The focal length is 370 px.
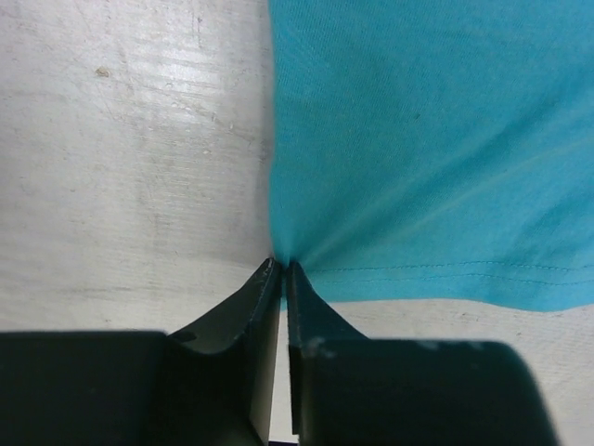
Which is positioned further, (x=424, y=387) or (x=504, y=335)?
(x=504, y=335)

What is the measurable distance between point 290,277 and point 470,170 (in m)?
0.069

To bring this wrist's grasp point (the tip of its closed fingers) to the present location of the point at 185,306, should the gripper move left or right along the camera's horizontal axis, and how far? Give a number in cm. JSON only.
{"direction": "left", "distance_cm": 4.6}

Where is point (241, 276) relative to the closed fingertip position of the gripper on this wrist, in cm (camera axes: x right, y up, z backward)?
(-1.8, -0.4, -0.7)

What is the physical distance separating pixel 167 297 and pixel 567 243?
166 mm

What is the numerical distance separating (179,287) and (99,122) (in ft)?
0.256

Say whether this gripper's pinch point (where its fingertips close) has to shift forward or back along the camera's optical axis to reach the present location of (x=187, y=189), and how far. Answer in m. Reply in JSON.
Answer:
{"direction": "back", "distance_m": 0.023}

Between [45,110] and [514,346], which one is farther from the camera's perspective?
[514,346]

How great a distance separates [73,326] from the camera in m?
0.182

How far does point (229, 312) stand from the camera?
0.090 metres

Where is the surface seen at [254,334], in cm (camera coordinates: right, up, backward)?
(-0.8, -2.2, -7.6)

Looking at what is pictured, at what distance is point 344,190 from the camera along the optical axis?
0.125 metres

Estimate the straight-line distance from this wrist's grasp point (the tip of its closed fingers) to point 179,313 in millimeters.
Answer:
61

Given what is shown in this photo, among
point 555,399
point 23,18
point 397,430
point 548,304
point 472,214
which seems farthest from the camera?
point 555,399

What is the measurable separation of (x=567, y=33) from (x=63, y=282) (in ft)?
0.651

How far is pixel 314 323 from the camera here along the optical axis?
0.083m

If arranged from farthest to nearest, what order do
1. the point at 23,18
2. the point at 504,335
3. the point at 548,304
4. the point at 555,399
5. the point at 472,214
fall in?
the point at 555,399 → the point at 504,335 → the point at 548,304 → the point at 472,214 → the point at 23,18

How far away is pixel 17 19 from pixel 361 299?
14.9 cm

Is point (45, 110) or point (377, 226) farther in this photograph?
point (377, 226)

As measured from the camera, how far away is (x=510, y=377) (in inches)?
1.22

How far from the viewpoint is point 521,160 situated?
11.6 centimetres

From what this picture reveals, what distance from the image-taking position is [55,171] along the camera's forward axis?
0.122 meters

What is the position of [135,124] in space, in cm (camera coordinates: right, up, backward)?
(-4.8, 3.1, -11.1)

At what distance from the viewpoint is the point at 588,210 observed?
4.95 inches

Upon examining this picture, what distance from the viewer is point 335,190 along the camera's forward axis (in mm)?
125

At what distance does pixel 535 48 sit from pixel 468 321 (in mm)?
126

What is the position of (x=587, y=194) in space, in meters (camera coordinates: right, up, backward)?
(0.099, 0.011, -0.122)
